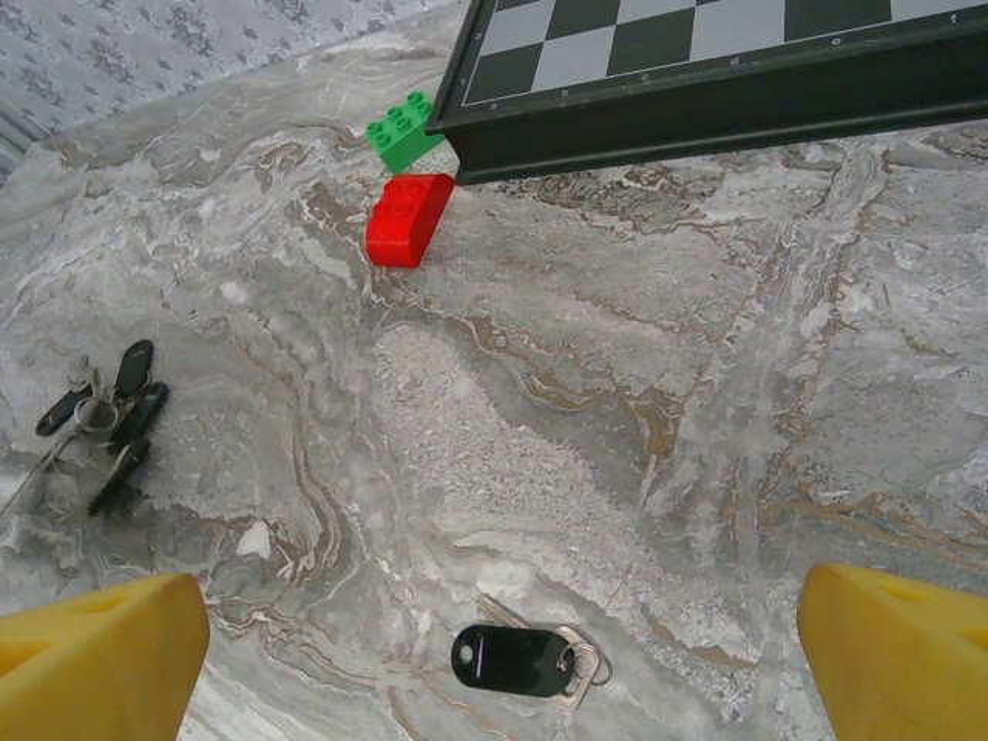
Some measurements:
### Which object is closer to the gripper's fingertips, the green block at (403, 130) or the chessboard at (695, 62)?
the chessboard

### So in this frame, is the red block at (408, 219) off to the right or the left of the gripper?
left

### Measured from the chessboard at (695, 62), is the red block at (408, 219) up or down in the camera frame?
down

